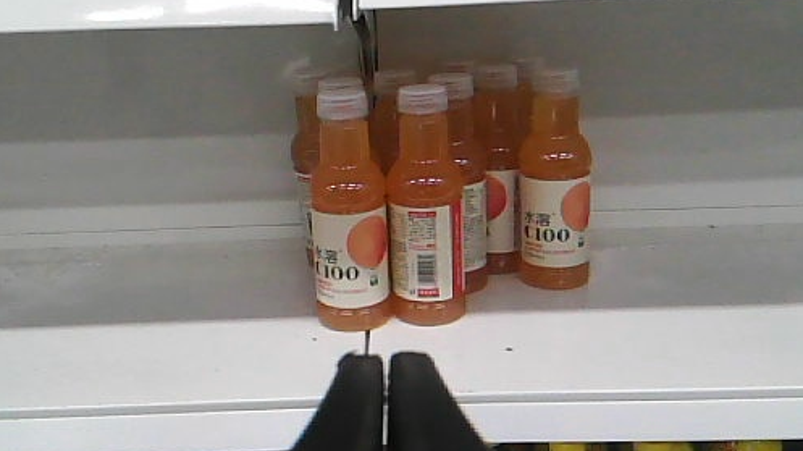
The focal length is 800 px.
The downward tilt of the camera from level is 20°.
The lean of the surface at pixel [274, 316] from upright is 90°.
